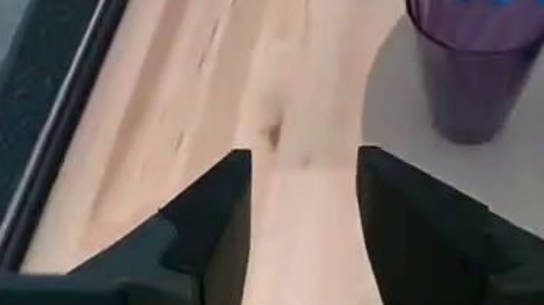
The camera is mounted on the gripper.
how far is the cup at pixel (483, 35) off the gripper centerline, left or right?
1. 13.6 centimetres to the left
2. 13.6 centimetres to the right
2
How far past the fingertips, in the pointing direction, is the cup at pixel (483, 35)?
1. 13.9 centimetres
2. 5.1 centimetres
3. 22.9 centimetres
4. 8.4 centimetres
3
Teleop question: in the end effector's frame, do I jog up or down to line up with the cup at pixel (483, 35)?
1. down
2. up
1
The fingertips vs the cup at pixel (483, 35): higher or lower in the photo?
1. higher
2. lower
2
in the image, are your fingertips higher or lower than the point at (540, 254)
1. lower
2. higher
2
